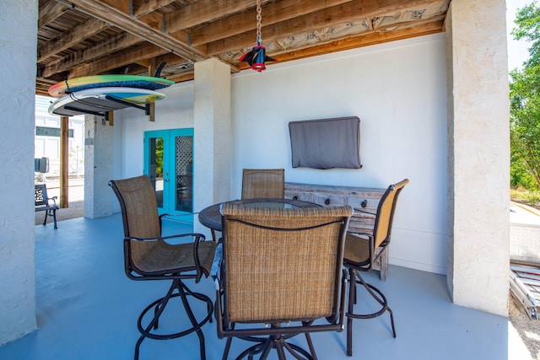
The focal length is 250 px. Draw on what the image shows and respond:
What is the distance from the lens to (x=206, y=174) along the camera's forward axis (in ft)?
13.8

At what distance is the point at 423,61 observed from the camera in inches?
131

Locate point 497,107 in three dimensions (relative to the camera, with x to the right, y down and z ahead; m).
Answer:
(2.12, -0.68, 2.34)

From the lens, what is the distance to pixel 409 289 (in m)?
2.86

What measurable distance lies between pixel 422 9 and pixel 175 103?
498 cm

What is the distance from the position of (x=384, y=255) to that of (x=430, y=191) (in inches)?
44.2

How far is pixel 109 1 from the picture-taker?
110 inches

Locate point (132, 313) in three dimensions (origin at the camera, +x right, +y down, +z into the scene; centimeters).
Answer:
(-129, 125, 236)

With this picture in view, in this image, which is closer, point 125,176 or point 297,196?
point 297,196

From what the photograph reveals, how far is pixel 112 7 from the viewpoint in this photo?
9.27ft

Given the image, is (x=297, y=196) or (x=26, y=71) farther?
(x=297, y=196)

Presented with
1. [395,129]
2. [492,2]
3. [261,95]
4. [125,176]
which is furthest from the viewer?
[125,176]

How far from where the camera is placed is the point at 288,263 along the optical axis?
1171 millimetres

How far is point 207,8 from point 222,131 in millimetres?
1772

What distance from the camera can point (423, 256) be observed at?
3.38 m

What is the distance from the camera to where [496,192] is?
2373 millimetres

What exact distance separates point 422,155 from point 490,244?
135 cm

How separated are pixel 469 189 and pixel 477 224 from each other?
0.35 m

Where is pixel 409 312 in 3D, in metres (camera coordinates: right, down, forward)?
(1.35, 1.28, 2.42)

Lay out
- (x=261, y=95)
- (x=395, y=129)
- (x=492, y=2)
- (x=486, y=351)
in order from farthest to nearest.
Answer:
(x=261, y=95), (x=395, y=129), (x=492, y=2), (x=486, y=351)

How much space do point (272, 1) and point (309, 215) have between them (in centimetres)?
312

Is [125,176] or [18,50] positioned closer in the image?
[18,50]

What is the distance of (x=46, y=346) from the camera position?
1.93 metres
